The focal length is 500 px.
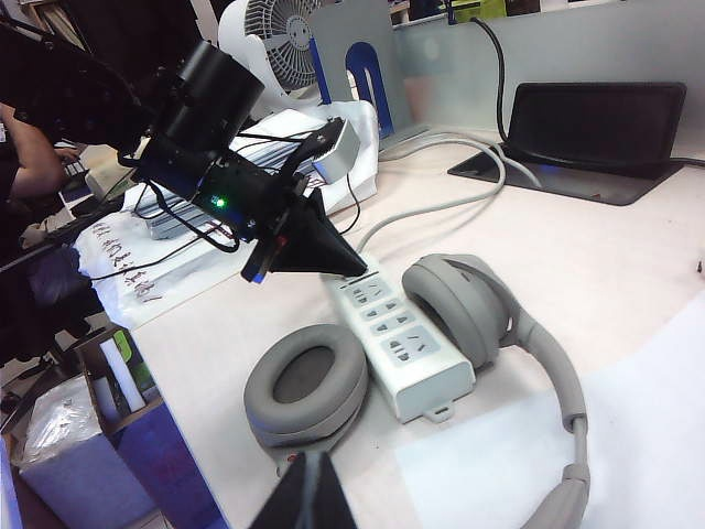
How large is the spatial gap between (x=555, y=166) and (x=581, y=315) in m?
0.296

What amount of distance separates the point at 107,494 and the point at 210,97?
1.200m

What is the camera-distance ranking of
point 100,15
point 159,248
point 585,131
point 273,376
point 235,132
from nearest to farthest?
1. point 273,376
2. point 235,132
3. point 585,131
4. point 159,248
5. point 100,15

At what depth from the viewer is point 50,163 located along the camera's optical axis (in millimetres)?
1310

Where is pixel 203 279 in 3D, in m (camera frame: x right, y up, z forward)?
(-0.188, -0.020, 0.606)

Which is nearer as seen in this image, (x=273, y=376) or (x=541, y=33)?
(x=273, y=376)

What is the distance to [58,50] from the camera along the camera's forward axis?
336mm

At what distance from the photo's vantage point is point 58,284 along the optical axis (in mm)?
1499

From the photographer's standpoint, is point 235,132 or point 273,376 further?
point 235,132

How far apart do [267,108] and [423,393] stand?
3.195ft

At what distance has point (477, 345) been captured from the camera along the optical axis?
1.054ft

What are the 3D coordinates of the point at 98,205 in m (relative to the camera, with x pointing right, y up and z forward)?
(-0.532, 0.117, 1.029)

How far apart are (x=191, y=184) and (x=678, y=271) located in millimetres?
387

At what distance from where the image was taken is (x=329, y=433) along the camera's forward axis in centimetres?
32.3

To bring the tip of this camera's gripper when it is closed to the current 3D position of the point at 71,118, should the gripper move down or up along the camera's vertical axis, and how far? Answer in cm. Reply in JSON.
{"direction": "up", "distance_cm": 13.8}

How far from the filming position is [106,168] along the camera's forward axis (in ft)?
3.116

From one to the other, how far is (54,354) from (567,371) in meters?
1.751

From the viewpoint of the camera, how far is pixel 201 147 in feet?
1.271

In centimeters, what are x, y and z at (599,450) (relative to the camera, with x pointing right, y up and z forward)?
(13.5, -10.5, 28.1)

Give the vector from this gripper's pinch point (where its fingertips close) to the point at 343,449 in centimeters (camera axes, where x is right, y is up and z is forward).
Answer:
(-0.1, -8.5, 23.5)

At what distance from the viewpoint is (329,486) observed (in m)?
0.085

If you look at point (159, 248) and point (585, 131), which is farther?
point (159, 248)

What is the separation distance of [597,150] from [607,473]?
43.7 centimetres

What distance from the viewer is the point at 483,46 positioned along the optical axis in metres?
0.732

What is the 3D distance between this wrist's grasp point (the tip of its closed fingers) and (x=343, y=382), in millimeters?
230

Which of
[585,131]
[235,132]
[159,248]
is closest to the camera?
[235,132]

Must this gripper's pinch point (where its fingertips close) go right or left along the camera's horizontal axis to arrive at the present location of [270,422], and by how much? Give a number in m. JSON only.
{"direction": "left", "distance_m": 0.047}
